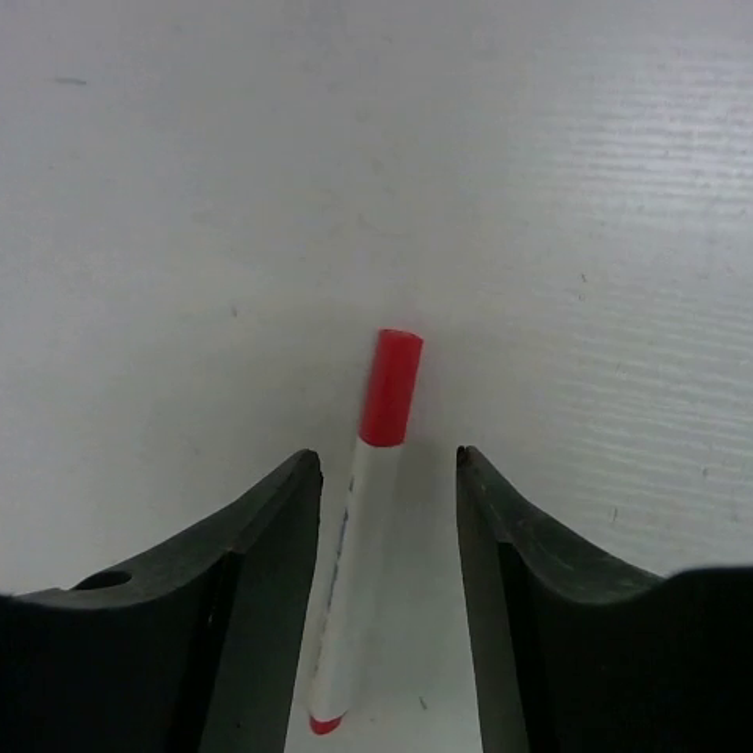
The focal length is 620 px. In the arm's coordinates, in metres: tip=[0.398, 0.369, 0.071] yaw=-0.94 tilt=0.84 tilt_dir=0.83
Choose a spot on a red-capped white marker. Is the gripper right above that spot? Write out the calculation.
Red-capped white marker: at (355, 576)
Going straight down, the gripper lands at: (409, 445)
Offset right in the picture ≈ -0.018 m
Offset up in the picture ≈ -0.039 m
Picture right, in the arm's axes = (cos(yaw), sin(yaw)) = (cos(-0.94), sin(-0.94)) = (0.590, -0.808)
Picture up, in the arm's axes = (-sin(yaw), cos(yaw)) = (0.808, 0.590)
Move = offset right · picture right + offset up · picture up = -0.018 · (0.590, -0.808) + (-0.039) · (0.808, 0.590) = (-0.042, -0.008) m
New position = tip + move = (0.398, 0.369) + (-0.042, -0.008) = (0.356, 0.361) m
Distance to move = √((-0.042)² + (-0.008)²) = 0.043 m
Lined up (within 0.02 m)? 0.043 ≥ 0.02, so no
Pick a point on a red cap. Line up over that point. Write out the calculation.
Red cap: at (397, 352)
Going straight down, the gripper lands at: (409, 445)
Offset right in the picture ≈ -0.001 m
Offset up in the picture ≈ 0.026 m
Picture right, in the arm's axes = (cos(yaw), sin(yaw)) = (cos(-0.94), sin(-0.94)) = (0.590, -0.808)
Picture up, in the arm's axes = (-sin(yaw), cos(yaw)) = (0.808, 0.590)
Move = offset right · picture right + offset up · picture up = -0.001 · (0.590, -0.808) + 0.026 · (0.808, 0.590) = (0.020, 0.016) m
New position = tip + move = (0.398, 0.369) + (0.020, 0.016) = (0.418, 0.385) m
Distance to move = √(0.020² + 0.016²) = 0.026 m
Lined up before the move (within 0.02 m)? 0.026 ≥ 0.02, so no
